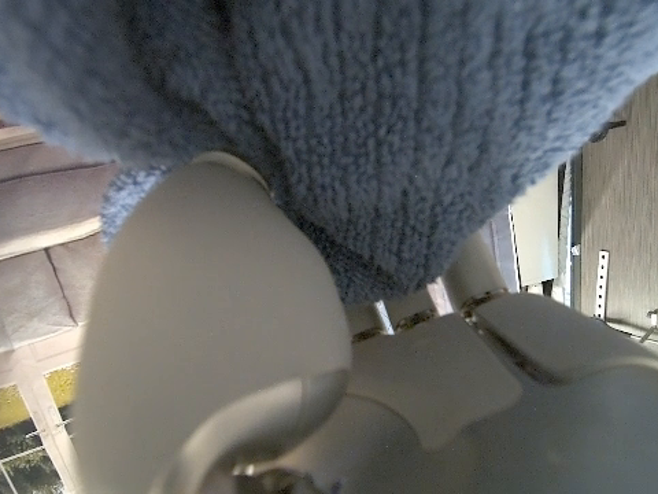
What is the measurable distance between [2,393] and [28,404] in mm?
47

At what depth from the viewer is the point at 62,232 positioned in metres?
0.56

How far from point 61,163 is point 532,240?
2208 millimetres

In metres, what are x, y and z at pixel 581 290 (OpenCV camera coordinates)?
(1.454, 0.231, 1.784)

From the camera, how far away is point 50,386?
0.57 meters

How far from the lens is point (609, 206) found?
1.56 meters

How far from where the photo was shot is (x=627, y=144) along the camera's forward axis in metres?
1.45

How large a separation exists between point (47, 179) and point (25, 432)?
0.45 metres

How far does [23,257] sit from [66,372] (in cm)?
21.6

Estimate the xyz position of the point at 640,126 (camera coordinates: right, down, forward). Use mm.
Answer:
(1365, -481, 1384)

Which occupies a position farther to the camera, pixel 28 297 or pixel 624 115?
pixel 624 115

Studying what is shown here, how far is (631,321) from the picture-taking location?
152.2 centimetres

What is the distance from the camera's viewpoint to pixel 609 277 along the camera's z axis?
161.2cm

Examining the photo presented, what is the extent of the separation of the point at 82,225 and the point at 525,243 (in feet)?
7.04

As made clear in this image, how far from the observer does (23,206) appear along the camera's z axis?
1.788 ft

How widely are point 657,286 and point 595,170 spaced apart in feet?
1.88

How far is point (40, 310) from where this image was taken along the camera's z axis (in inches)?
22.00

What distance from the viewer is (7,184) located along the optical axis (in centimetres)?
53.9

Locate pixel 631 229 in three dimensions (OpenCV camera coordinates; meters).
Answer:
(1.422, -0.072, 1.473)
